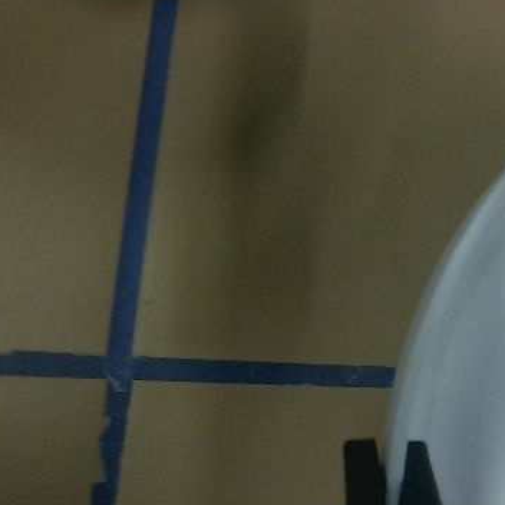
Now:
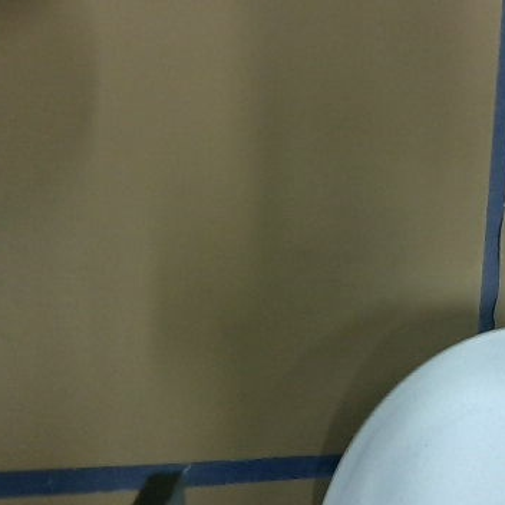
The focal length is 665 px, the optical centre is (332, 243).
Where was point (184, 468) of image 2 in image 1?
[356, 370]
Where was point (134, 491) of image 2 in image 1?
[317, 386]
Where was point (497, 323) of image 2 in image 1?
out of view
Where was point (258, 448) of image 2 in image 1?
hidden
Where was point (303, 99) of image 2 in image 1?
[461, 67]
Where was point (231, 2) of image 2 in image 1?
out of view
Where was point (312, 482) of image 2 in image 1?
hidden
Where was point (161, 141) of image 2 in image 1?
[351, 95]
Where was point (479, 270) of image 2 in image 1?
out of view
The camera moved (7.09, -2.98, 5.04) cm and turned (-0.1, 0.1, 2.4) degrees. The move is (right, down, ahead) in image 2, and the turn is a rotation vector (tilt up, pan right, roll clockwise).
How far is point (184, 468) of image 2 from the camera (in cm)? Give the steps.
In image 1: (356, 370)
Lens distortion: small
Corrected for the turn = (356, 370) rotated by (0.1, -0.1, -2.4) degrees = (360, 368)
Shift in x = 360 - 184 = 176 px
Pixels from centre = 360 - 332 = 28 px
Depth = (focal length · move right - pixels from centre · move ahead) / shift = (665 · 7.09 - 28 · 5.04) / 176 = (4714.85 - 141.12) / 176 = 4573.73 / 176 = 26.0 cm
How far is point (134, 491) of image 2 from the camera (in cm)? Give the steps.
In image 1: (317, 386)
Lens distortion: small
Corrected for the turn = (317, 386) rotated by (0.1, -0.1, -2.4) degrees = (322, 385)
Shift in x = 322 - 134 = 188 px
Pixels from centre = 322 - 332 = -10 px
Depth = (focal length · move right - pixels from centre · move ahead) / shift = (665 · 7.09 - (-10) · 5.04) / 188 = (4714.85 - (-50.4)) / 188 = 4765.25 / 188 = 25.3 cm
